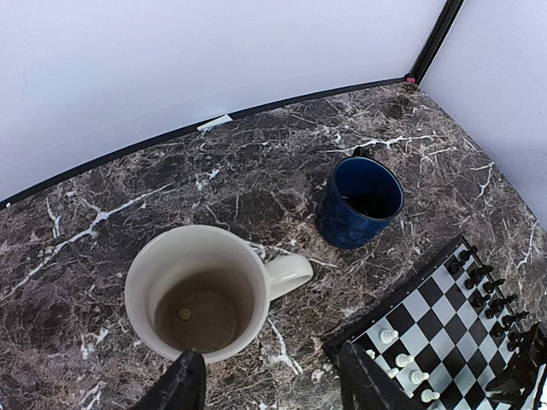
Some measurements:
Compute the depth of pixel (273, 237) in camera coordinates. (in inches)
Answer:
14.1
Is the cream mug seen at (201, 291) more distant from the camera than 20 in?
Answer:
No
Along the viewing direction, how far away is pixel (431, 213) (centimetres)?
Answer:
41.8
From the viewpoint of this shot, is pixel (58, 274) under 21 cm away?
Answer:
No
